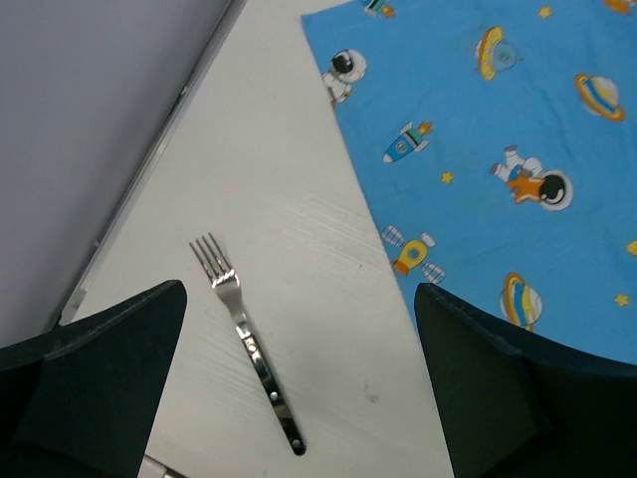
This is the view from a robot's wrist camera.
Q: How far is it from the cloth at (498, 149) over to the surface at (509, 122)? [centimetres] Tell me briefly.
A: Roughly 3 cm.
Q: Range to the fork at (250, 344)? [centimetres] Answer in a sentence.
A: I'd estimate 35 cm.
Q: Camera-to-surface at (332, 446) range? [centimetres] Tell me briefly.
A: Close to 34 cm.
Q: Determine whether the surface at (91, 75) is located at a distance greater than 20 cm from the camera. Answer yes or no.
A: yes
